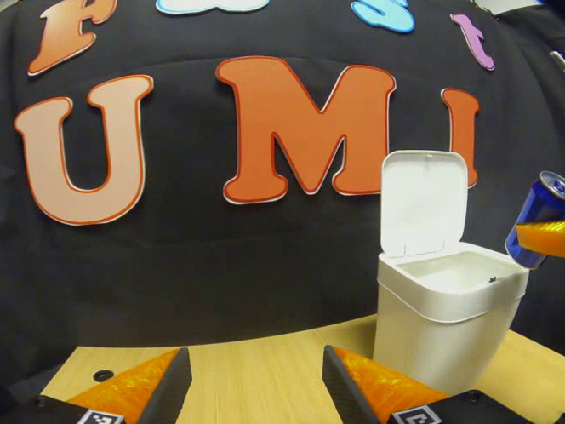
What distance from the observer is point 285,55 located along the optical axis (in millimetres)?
444

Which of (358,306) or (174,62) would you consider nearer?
(174,62)

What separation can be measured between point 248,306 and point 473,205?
0.707 meters

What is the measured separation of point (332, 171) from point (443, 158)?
0.724ft

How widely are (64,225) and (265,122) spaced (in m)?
0.443

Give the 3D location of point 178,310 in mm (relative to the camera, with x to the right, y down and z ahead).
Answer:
(-220, 236, 514)

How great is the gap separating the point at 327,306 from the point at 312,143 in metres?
0.420

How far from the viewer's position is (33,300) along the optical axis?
15.50 inches

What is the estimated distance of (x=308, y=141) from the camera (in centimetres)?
49.3

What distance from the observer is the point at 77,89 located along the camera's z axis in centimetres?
35.1

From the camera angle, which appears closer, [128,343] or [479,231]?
[128,343]

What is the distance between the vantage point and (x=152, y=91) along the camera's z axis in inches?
15.61

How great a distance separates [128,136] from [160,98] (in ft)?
0.309

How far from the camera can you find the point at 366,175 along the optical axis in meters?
0.544

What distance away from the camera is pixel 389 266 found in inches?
15.27

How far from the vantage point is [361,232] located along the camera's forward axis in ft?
1.908

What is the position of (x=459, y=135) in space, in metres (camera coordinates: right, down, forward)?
(0.480, -0.242, 0.599)

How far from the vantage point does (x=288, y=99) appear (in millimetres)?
461

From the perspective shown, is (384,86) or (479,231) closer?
(384,86)

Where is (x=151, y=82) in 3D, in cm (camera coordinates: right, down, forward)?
(-22.0, -26.8, 39.1)

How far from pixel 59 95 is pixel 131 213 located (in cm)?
31.5
